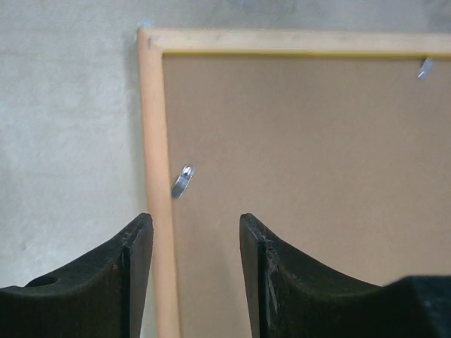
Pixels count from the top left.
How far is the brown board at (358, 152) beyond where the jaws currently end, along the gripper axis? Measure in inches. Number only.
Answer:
3.6
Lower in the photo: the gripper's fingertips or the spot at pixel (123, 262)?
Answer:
the spot at pixel (123, 262)
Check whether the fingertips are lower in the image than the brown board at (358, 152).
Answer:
yes
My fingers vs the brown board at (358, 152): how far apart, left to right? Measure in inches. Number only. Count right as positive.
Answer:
+4.8
